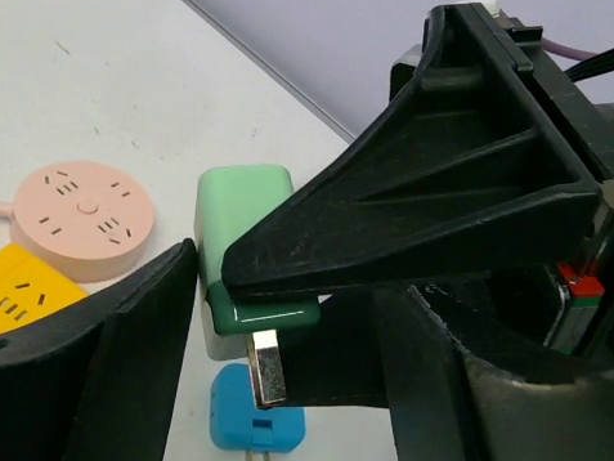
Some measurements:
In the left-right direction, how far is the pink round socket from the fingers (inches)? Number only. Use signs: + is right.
-6.4
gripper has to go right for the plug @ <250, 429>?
No.
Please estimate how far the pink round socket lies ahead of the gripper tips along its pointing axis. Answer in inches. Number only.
5.7
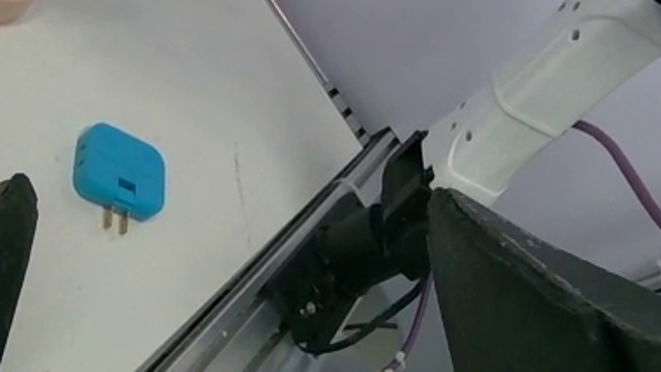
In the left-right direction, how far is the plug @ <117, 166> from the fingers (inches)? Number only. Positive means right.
-3.5
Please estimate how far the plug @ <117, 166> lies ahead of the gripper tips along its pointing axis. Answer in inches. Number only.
7.2
